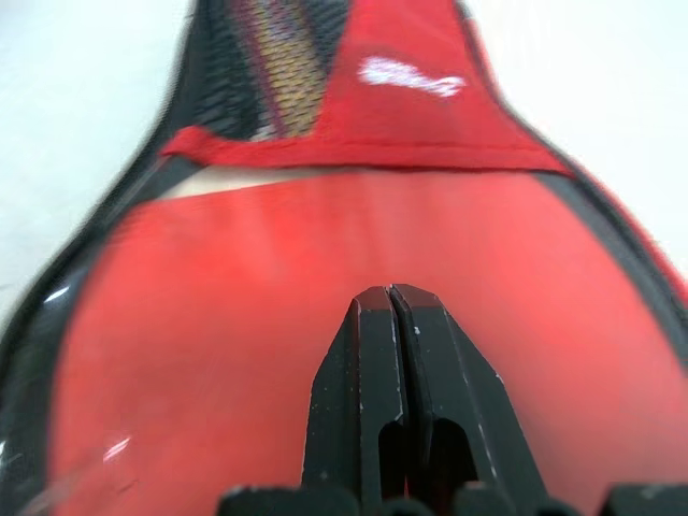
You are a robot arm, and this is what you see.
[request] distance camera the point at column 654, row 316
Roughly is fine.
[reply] 4 in
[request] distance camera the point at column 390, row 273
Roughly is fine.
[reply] 4 in
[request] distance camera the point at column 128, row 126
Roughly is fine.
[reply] 5 in
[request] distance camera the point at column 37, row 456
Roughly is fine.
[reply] 3 in
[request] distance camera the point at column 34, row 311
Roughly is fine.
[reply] 4 in
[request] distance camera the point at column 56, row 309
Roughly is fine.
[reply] 4 in
